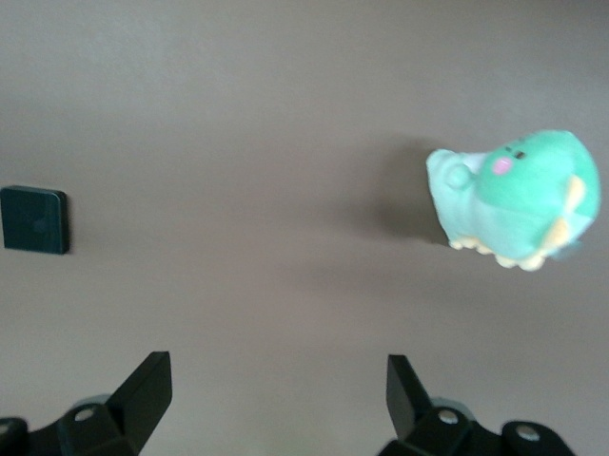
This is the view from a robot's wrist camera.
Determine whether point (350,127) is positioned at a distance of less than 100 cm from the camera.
yes
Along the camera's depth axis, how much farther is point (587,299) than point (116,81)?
roughly 11.3 cm
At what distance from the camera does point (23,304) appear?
roughly 51.4 cm
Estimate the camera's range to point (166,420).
roughly 57.9 cm
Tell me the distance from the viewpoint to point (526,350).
roughly 57.2 cm
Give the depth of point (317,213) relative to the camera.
roughly 49.7 cm
